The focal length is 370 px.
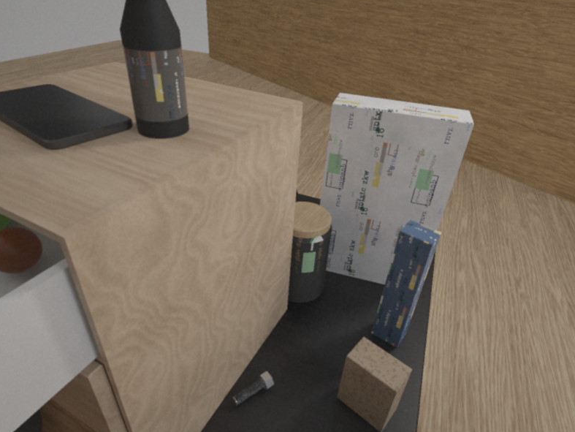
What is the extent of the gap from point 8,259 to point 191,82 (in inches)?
11.01

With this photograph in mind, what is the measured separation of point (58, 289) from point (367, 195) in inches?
17.87

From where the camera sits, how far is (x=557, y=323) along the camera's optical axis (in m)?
1.48

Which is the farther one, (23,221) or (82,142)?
(82,142)

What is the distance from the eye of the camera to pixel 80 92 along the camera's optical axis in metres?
0.41

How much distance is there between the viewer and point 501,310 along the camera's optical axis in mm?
1519

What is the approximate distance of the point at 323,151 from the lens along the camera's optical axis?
272.2cm

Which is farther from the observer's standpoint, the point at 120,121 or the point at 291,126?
the point at 291,126

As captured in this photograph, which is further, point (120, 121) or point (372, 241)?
point (372, 241)

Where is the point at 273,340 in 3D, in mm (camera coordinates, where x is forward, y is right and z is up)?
(557, -20, -186)

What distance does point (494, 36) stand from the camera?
7.635ft

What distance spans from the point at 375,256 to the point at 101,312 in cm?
48.4

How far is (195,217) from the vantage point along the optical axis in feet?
0.99

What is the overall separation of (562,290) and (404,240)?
1.60 metres

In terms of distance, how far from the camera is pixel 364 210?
599mm

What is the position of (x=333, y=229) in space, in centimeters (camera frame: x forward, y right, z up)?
(63.6, 7.9, -2.2)

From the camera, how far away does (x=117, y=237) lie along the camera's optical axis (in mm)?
233
